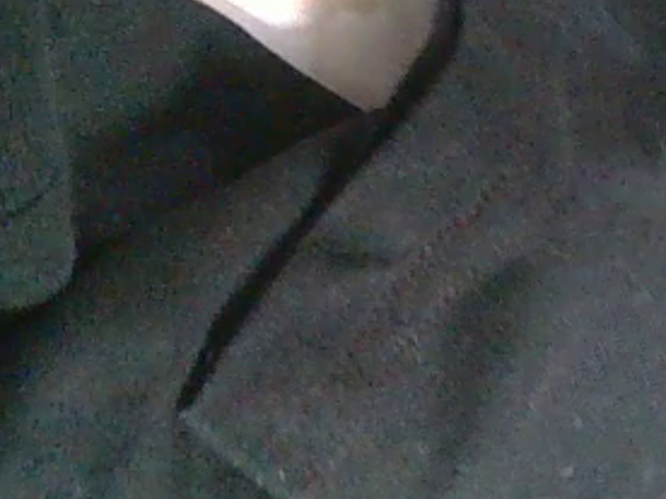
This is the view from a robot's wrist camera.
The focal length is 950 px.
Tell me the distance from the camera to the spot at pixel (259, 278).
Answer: 13.1 centimetres
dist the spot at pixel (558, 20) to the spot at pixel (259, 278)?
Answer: 6.3 centimetres
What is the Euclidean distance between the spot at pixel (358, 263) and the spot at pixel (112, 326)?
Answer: 3.5 centimetres
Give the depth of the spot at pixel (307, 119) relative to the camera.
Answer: 14.6 centimetres
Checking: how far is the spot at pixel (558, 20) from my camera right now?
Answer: 14.8 centimetres
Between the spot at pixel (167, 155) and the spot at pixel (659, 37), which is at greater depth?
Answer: The spot at pixel (659, 37)
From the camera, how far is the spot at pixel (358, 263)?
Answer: 13.5 centimetres
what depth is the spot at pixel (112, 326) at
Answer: 11.9 centimetres
